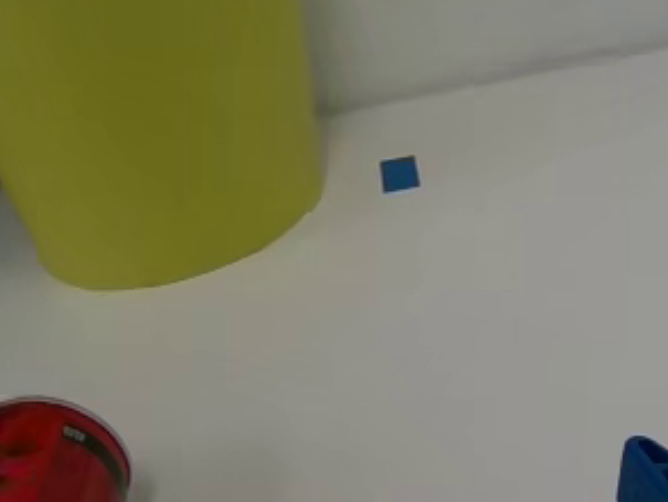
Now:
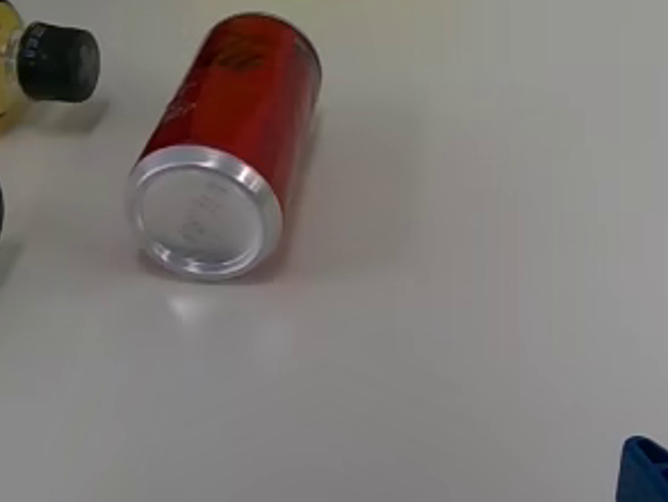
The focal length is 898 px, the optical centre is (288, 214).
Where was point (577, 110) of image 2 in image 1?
[479, 418]
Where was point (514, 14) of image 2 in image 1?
[404, 273]
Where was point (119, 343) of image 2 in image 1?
out of view
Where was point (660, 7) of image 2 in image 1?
[577, 229]
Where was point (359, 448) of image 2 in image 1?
out of view
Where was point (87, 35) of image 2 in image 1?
out of view
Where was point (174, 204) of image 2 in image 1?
out of view
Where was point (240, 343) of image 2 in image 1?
out of view
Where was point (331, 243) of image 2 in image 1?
out of view
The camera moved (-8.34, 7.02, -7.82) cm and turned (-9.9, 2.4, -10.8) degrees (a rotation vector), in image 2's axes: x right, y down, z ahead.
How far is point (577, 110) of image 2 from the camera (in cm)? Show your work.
Same point in image 1: (479, 418)
Lens distortion: small
Without the rotation = (479, 418) rotated by (9.9, -2.4, 10.8) degrees = (410, 287)
Disparity in y = 287 − 110 = 177 px
Pixels from centre = 287 − 214 = 73 px
Depth = (focal length × move down − pixels from centre × move ahead) / disparity = (898 × 7.02 − 73 × (-7.82)) / 177 = (6303.96 − (-570.86)) / 177 = 6874.82 / 177 = 38.8 cm
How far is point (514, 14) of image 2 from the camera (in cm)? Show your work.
Same point in image 1: (404, 273)
Lens distortion: small
Without the rotation = (404, 273) rotated by (9.9, -2.4, 10.8) degrees = (368, 136)
Disparity in x = 368 − 514 = -146 px
Pixels from centre = 368 − 288 = 80 px
Depth = (focal length × move right − pixels from centre × move ahead) / disparity = (898 × (-8.34) − 80 × (-7.82)) / (-146) = (-7489.32 − (-625.6)) / (-146) = -6863.72 / (-146) = 47.0 cm
